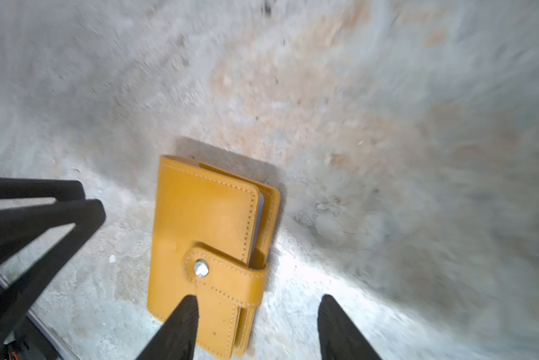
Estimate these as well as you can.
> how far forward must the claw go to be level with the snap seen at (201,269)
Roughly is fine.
3 centimeters
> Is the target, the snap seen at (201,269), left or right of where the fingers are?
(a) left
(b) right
(a) left
